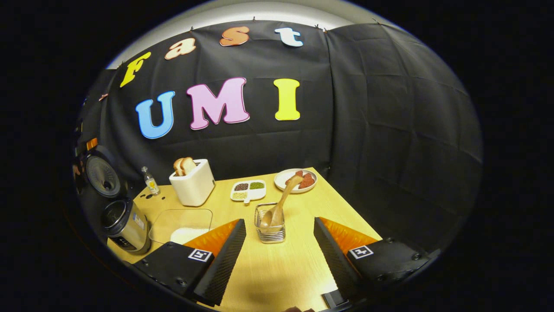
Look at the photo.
The range from the camera to the toaster at pixel (193, 187) is 0.48 m.
Pixel (315, 187) is farther from the camera than pixel (282, 257) by 0.33 m.
Between the toaster at pixel (193, 187) and pixel (268, 68), the distance is 0.86 m.
